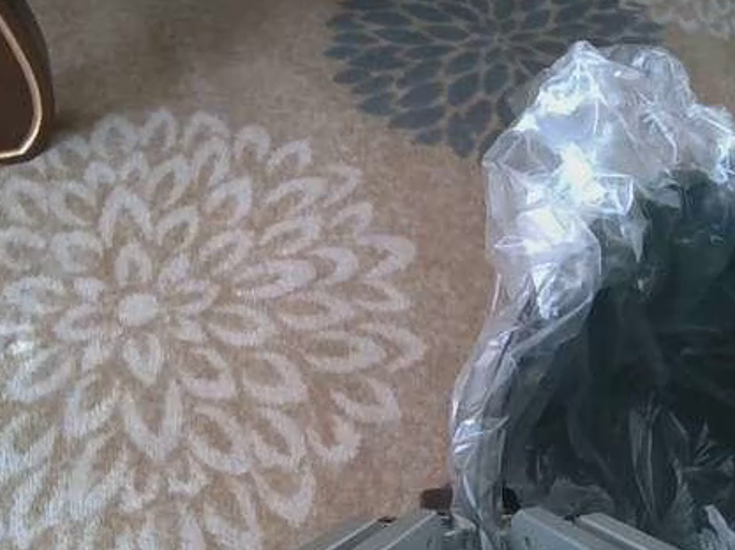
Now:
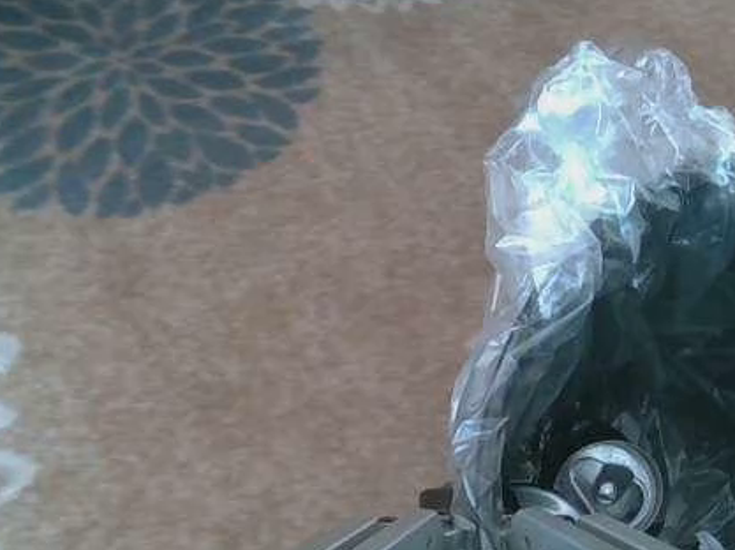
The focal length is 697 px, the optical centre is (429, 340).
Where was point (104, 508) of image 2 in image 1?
hidden
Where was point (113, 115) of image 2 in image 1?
[494, 83]
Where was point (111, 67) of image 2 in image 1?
[493, 45]
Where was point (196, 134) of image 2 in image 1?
hidden
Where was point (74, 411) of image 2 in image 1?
[457, 311]
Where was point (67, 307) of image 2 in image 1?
[454, 228]
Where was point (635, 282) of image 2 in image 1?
moved
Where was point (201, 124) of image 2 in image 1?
hidden
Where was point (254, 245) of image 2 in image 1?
hidden
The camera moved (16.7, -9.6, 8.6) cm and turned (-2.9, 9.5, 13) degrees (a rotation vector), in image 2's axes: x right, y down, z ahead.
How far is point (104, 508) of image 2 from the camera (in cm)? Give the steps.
In image 1: hidden, so can't triangulate
Depth ~ 45.1 cm
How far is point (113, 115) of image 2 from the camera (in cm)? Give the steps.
In image 1: (494, 83)
Lens distortion: small
With the camera's turn undone = (494, 83) rotated by (2.9, -9.5, -13) degrees = (314, 46)
Disparity in x = 314 - 113 = 201 px
Pixels from centre = 314 - 429 = -115 px
Depth = (focal length * move right - pixels from centre * move ahead) / disparity = (697 * 16.7 - (-115) * 8.6) / 201 = (11639.9 - (-989)) / 201 = 12628.9 / 201 = 62.8 cm
